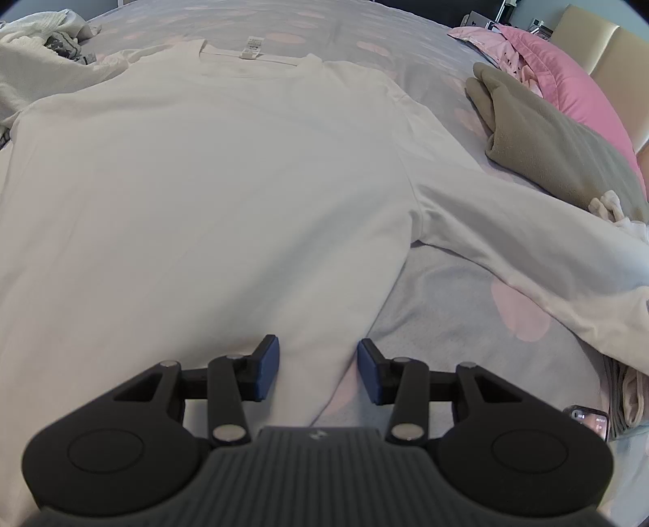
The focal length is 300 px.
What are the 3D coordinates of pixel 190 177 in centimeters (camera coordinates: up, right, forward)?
(7.3, -9.7, 20.9)

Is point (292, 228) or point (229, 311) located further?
point (292, 228)

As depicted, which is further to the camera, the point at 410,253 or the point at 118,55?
the point at 118,55

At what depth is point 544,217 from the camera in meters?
0.198

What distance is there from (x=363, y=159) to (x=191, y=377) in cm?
22.6

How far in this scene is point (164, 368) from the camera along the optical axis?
0.281 feet

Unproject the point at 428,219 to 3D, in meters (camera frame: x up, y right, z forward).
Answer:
(0.041, 0.082, 0.217)

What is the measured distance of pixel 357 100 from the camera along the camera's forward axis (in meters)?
0.308

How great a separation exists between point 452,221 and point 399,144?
110 millimetres

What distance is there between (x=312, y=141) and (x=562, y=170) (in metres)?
0.330

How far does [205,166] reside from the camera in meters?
0.218

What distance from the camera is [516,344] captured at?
0.626ft

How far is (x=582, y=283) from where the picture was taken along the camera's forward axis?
0.650 ft

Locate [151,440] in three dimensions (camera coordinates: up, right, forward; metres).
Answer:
(-0.035, -0.035, 0.050)

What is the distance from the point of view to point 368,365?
0.114 meters

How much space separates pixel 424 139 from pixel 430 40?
26.38 inches

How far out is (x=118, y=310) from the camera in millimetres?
152

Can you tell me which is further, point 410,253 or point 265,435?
point 410,253

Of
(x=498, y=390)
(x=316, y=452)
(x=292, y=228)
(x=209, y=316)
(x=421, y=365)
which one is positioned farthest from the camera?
(x=292, y=228)

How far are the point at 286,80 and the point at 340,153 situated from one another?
149 millimetres

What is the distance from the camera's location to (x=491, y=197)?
0.211m

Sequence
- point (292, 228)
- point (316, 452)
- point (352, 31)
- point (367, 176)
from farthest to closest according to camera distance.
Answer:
point (352, 31)
point (367, 176)
point (292, 228)
point (316, 452)

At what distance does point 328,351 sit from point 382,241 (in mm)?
88
